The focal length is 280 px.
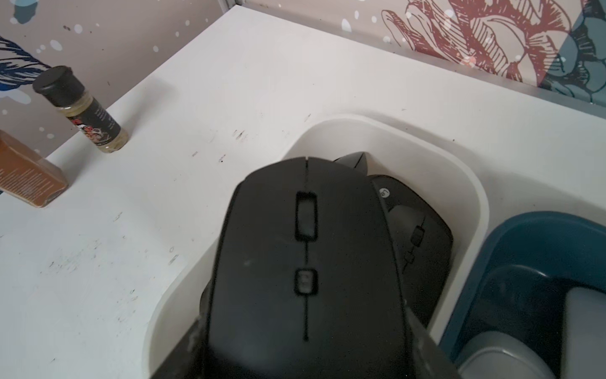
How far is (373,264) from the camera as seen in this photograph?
87 mm

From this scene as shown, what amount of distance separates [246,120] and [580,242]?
0.338 meters

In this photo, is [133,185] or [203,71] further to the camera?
[203,71]

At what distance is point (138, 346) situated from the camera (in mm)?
265

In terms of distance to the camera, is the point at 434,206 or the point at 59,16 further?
the point at 59,16

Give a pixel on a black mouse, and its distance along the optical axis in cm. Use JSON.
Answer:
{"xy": [308, 273], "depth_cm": 8.2}

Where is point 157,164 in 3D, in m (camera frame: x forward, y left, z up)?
(0.364, 0.186, 0.032)

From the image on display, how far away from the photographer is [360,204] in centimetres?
9.6

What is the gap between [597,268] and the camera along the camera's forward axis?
0.626ft

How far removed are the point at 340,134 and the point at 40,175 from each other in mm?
358

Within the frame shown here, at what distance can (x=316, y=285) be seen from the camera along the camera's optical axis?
0.267ft

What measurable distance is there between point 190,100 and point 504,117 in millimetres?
407

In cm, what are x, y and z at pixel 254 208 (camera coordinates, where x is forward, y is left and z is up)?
(9.5, 1.6, -0.5)

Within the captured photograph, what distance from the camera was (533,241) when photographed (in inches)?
7.90

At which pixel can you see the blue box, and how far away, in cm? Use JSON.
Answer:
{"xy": [560, 229], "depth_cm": 18.6}

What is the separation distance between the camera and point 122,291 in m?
0.292

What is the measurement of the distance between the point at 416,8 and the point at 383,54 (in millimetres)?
69

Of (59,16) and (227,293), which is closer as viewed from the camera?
(227,293)

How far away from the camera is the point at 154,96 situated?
17.00 inches
